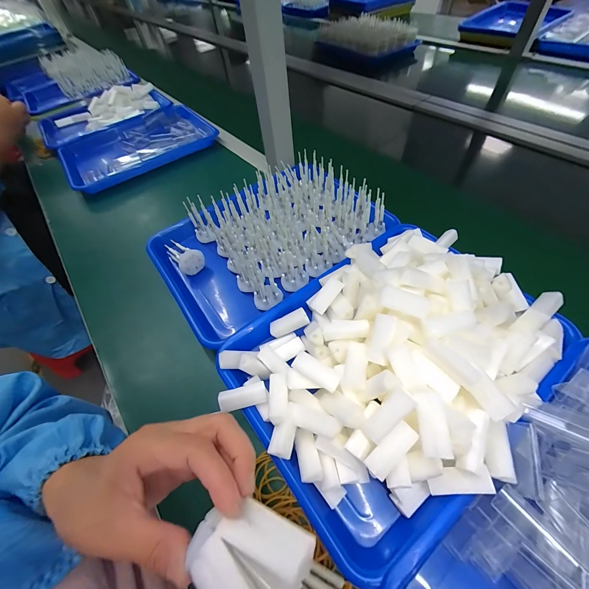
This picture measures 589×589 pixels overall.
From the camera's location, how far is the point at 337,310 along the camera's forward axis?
1.059ft

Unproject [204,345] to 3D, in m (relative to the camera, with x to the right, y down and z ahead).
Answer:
(-0.106, 0.060, 0.327)

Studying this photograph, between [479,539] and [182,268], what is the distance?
42.6 cm

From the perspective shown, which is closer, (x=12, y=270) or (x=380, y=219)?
(x=380, y=219)

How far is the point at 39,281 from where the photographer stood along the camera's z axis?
772mm

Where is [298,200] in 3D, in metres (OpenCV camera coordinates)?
(0.007, -0.149, 0.437)

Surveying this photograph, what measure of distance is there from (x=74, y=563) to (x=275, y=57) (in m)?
0.580

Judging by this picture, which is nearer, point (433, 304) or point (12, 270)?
point (433, 304)

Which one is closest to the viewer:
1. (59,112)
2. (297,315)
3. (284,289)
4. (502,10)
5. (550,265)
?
(297,315)

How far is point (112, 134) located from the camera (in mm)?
733

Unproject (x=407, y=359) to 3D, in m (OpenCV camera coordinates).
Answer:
(0.099, 0.058, 0.243)

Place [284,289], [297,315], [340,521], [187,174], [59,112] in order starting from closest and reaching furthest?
[340,521] → [297,315] → [284,289] → [187,174] → [59,112]

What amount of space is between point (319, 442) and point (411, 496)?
0.087 metres

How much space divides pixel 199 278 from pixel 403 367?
312 millimetres

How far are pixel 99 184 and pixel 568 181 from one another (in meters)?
1.932

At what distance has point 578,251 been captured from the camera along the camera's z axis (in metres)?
1.385

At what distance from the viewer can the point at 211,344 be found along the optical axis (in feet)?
1.060

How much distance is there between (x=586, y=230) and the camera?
1.378 m

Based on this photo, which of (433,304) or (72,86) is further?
(72,86)

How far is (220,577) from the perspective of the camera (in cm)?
12.9

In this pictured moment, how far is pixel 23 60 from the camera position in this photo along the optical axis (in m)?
1.138

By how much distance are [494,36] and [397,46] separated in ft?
1.851

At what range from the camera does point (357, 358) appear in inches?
10.23
